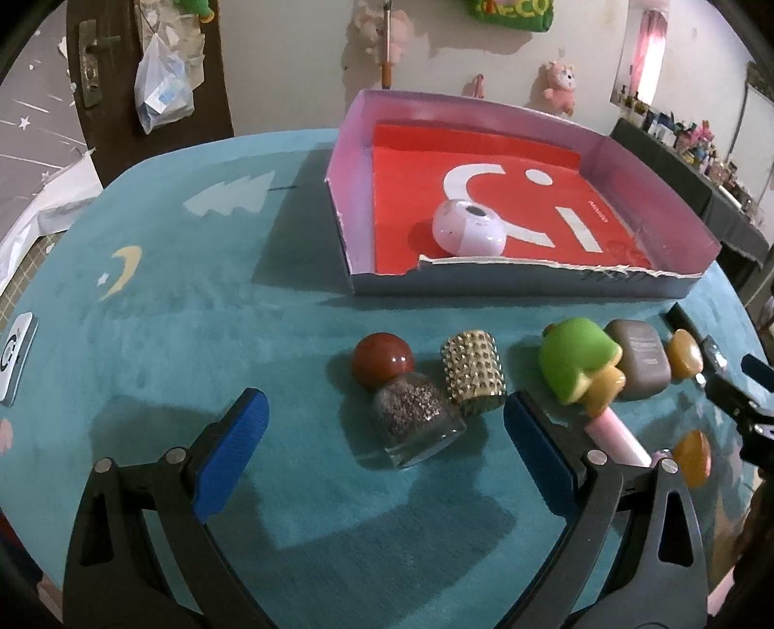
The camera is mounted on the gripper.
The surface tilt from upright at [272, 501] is 90 deg.
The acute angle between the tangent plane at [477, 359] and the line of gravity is 78 deg.
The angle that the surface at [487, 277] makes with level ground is 71 deg.
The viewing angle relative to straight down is 37 deg.
